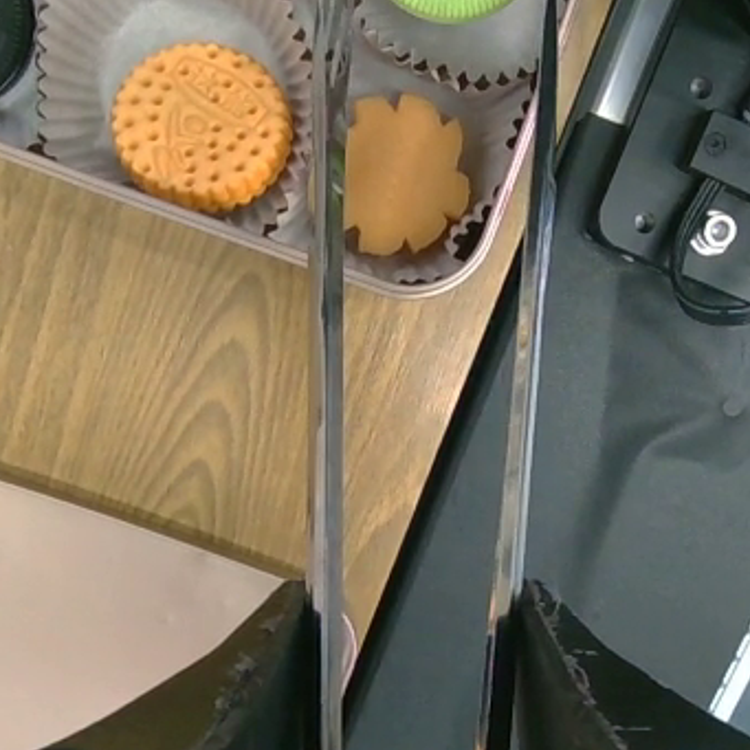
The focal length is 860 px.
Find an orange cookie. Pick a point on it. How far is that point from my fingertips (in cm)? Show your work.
Where the fingertips would meet: at (412, 601), depth ≈ 14.9 cm
Orange cookie: at (203, 124), depth ≈ 23.2 cm
Forward = object depth - fingertip depth = 23.2 - 14.9 = 8.3 cm
Right of the fingertips ≈ -5.8 cm
Down from the fingertips ≈ -11.9 cm
Total distance = √(forward² + right² + down²) = √(8.3² + (-5.8)² + (-11.9)²) = 15.6 cm
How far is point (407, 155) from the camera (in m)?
0.244
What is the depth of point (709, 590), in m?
0.298
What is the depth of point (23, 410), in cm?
27.1
